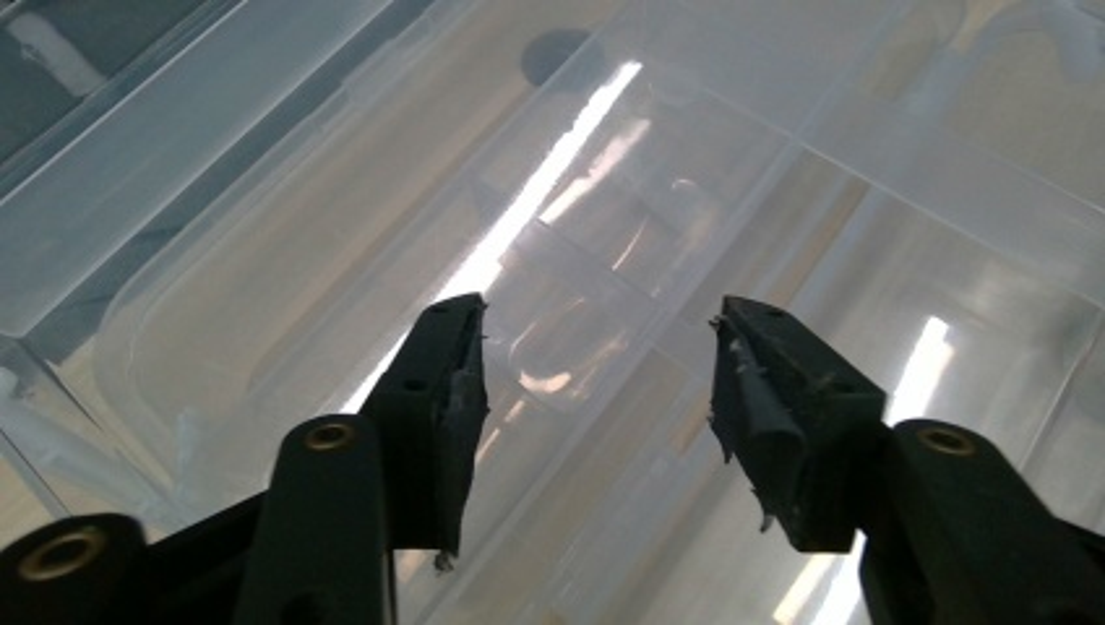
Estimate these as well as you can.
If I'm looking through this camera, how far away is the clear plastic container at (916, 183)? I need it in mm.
293 mm.
